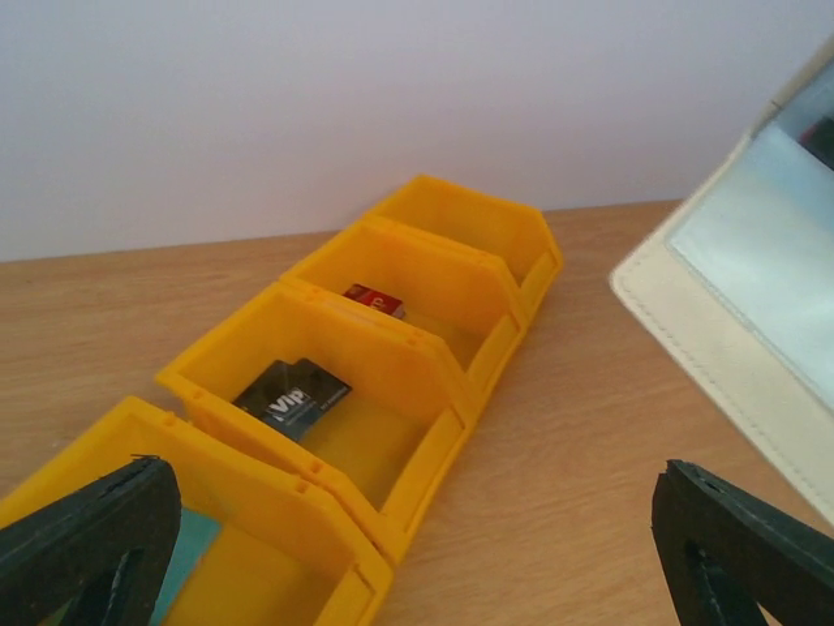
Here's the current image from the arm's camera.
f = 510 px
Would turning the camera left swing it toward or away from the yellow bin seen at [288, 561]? Toward
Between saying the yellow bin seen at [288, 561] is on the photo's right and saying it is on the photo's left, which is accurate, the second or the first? The second
